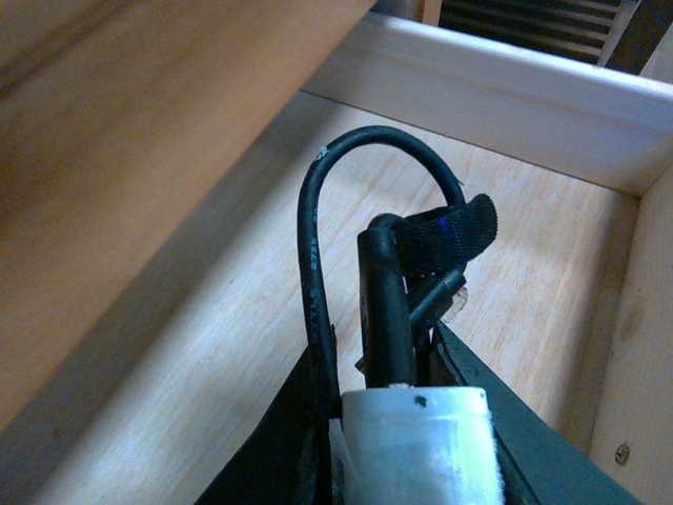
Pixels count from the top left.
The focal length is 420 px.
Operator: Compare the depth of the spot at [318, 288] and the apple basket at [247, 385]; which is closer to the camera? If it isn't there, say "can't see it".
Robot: can't see it
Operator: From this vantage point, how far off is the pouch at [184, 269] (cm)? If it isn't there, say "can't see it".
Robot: can't see it
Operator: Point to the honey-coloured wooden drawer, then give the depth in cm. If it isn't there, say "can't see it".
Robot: [495, 100], 25.8 cm
